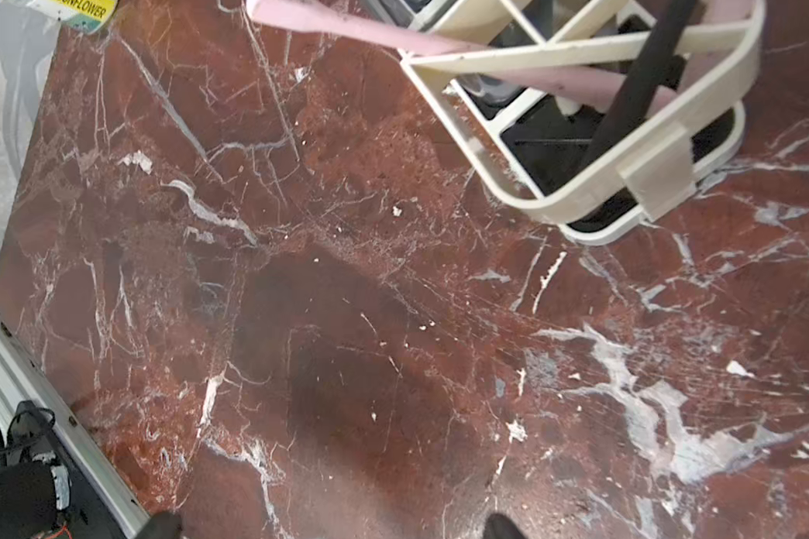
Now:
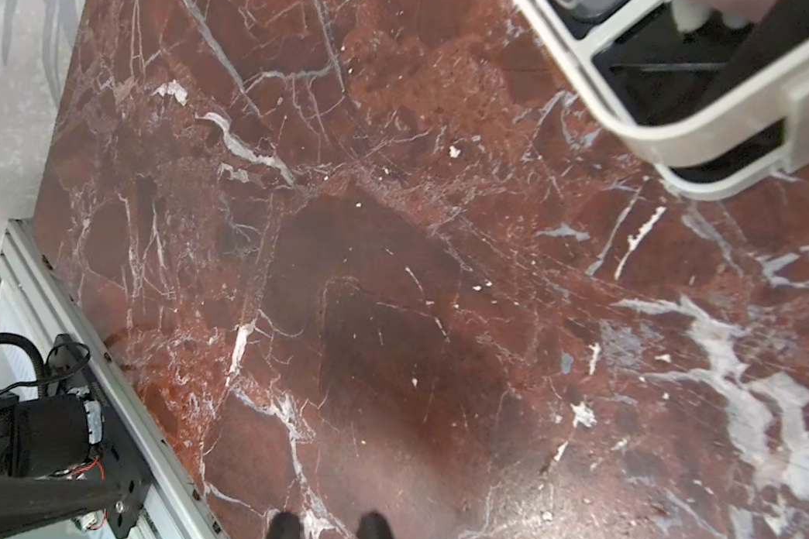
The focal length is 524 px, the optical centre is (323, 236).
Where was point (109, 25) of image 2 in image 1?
[73, 100]
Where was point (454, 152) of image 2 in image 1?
[396, 212]
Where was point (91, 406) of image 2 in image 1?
[58, 471]
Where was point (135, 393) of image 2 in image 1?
[104, 455]
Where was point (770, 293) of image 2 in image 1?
[648, 317]
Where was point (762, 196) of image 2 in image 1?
[635, 240]
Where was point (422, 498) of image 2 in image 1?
[386, 523]
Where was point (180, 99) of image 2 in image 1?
[145, 168]
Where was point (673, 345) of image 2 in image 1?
[581, 365]
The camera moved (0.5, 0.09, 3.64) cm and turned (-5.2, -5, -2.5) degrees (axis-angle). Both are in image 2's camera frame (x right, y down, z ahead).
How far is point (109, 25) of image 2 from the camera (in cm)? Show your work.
In image 1: (73, 100)
Lens distortion: small, but non-square pixels can throw off triangulation
Depth by eye ≈ 52.2 cm
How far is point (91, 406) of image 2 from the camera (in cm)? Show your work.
In image 1: (58, 471)
Lens distortion: small, but non-square pixels can throw off triangulation
Depth by eye ≈ 47.9 cm
